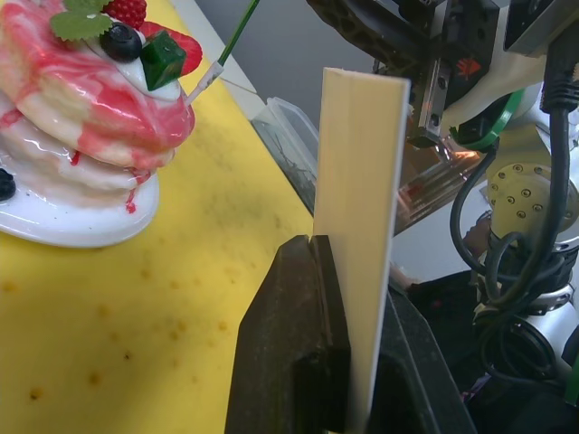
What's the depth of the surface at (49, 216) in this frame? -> roughly 145 mm
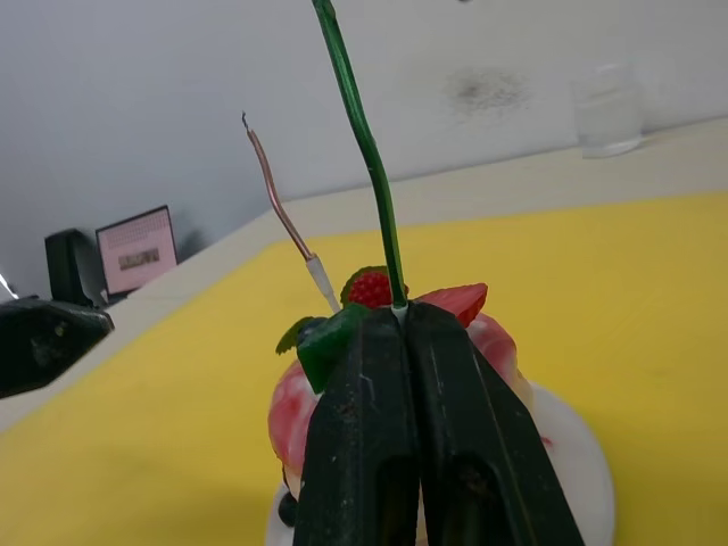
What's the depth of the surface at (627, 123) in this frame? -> roughly 504 mm
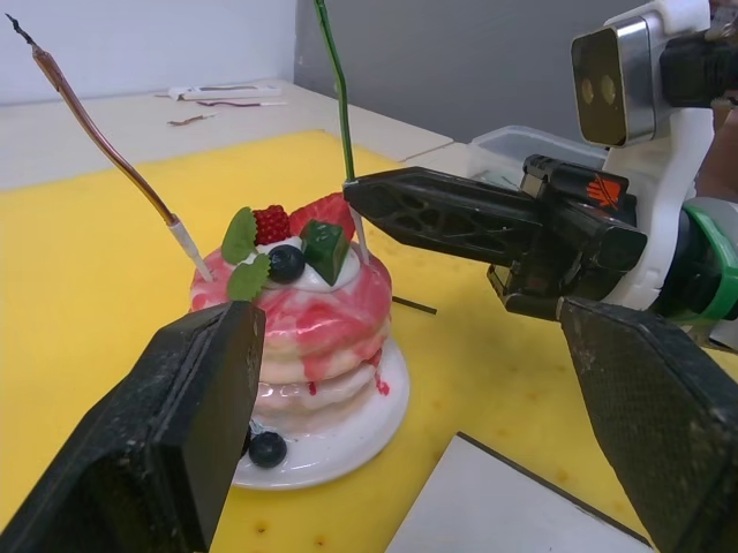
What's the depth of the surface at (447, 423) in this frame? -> roughly 211 mm
